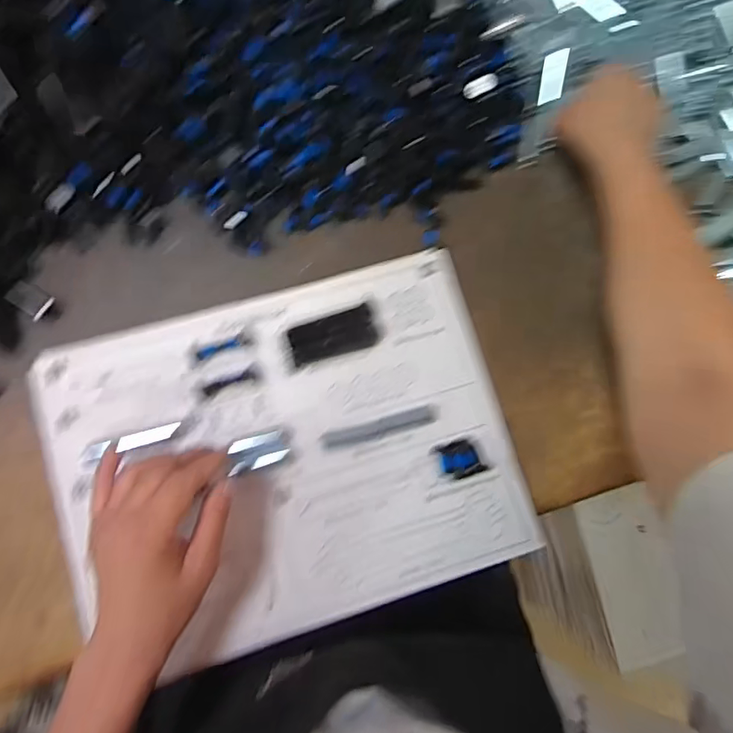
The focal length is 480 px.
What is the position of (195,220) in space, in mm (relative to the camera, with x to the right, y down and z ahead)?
(-163, -139, 450)

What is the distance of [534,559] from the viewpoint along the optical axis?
103.9 centimetres

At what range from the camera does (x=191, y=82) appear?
413mm

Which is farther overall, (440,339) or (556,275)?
(556,275)

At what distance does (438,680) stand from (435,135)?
434mm

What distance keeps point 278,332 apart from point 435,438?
16.6 centimetres

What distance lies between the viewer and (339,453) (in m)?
0.41

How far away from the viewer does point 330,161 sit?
1.432 feet

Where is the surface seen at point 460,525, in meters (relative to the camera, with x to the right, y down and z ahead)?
(0.080, 0.135, 0.408)

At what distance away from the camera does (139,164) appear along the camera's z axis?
0.43 m

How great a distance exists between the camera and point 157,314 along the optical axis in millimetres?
438

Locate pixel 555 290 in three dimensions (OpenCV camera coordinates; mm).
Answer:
(192, -77, 480)

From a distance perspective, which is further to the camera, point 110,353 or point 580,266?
point 580,266

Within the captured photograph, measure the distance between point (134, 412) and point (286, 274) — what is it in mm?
184

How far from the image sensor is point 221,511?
33.8 cm

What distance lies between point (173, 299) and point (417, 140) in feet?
0.90

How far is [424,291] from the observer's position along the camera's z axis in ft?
1.45

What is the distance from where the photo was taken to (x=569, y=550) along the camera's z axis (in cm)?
90.4

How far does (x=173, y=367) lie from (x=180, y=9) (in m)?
0.30

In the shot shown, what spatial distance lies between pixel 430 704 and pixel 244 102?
47.5cm
